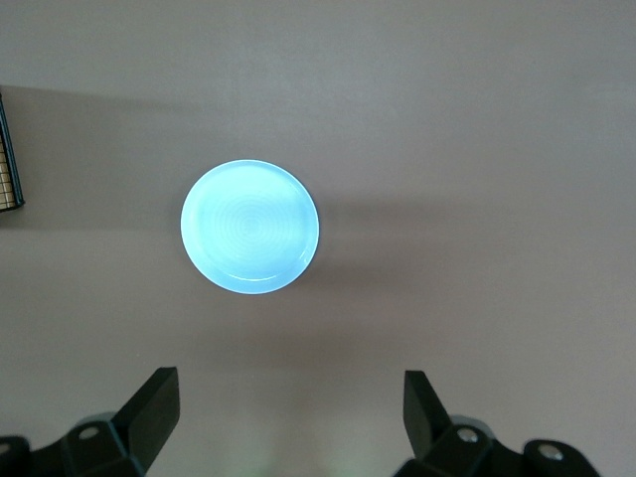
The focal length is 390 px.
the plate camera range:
53 centimetres
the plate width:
19 centimetres
